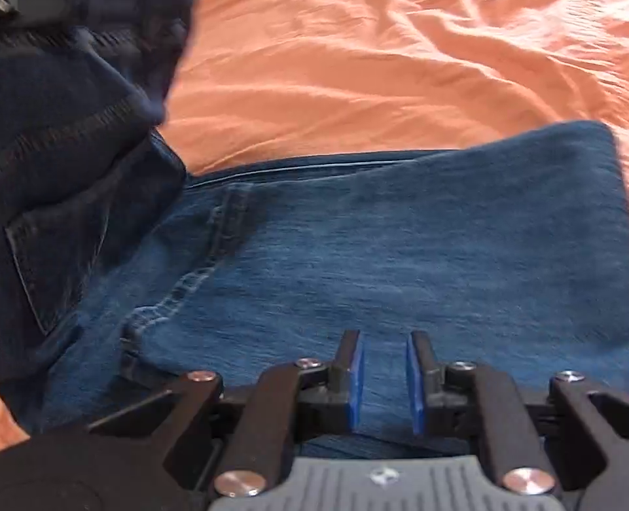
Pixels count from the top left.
sensor-to-point at (179,151) distance:
0.494 m
estimated depth of the point at (607,160):
0.233 m
the point at (277,222)-to-point at (327,76) depth gap:
0.126 m
depth to the point at (105,362):
0.288 m
the point at (614,296) observed depth:
0.194 m
the point at (600,185) depth:
0.228 m
